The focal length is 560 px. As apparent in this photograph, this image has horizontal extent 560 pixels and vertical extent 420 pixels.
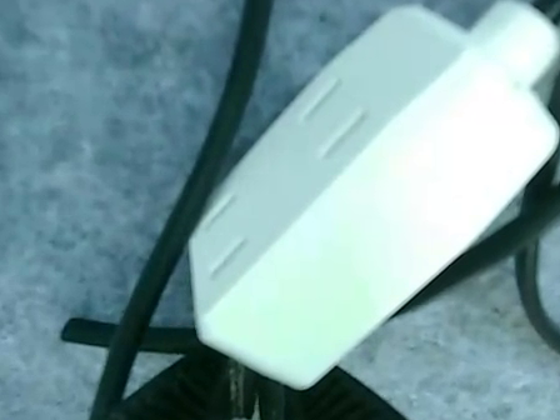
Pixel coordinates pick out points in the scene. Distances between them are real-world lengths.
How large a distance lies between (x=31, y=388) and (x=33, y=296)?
0.079 feet

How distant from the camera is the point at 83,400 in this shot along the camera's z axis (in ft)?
0.40

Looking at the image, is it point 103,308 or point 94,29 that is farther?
point 103,308

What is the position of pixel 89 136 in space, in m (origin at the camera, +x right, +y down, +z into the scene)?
(-0.031, -0.012, 0.095)

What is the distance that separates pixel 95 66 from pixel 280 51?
0.03 meters

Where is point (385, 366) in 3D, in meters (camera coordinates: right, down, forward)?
(0.021, 0.031, 0.109)

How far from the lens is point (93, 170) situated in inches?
3.85

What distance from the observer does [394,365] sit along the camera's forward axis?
10.9cm

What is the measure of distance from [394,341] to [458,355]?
0.01 m

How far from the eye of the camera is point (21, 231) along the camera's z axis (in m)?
0.10

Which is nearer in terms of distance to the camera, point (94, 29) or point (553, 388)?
point (94, 29)

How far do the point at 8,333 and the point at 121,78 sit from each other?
0.193 feet

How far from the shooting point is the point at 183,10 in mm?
86

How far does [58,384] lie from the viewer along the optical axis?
0.12 metres

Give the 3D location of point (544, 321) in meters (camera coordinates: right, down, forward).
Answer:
(0.049, 0.021, 0.101)

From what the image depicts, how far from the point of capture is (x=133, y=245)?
104 mm

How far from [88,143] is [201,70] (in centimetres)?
2.3

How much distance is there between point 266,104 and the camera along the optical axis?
9.3 centimetres

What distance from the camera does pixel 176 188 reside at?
0.322ft

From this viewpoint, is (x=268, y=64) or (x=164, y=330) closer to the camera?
(x=268, y=64)
